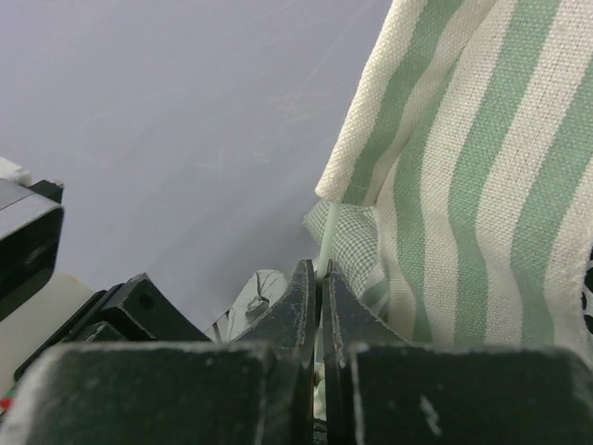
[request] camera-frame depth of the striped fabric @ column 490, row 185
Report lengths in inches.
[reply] roughly 5.1 inches
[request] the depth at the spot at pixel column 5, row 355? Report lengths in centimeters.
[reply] roughly 15.0 centimeters
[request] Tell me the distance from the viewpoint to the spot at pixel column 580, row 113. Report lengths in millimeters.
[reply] roughly 113 millimeters
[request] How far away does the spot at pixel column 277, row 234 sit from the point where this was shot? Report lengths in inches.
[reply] roughly 25.2 inches
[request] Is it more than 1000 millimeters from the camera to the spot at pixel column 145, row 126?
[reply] no
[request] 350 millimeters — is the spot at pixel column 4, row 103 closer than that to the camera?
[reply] no
